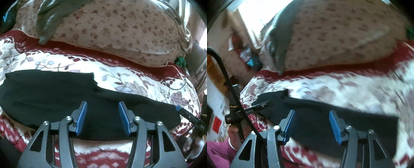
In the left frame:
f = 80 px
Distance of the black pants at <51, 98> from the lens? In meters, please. 0.142 meters
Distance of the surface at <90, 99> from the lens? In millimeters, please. 165 millimeters
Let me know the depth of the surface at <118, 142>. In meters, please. 0.147 meters
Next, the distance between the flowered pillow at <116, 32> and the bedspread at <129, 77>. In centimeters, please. 26.8 centimeters
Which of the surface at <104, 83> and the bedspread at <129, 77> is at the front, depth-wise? The surface at <104, 83>
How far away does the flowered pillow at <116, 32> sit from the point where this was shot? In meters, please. 0.360 meters
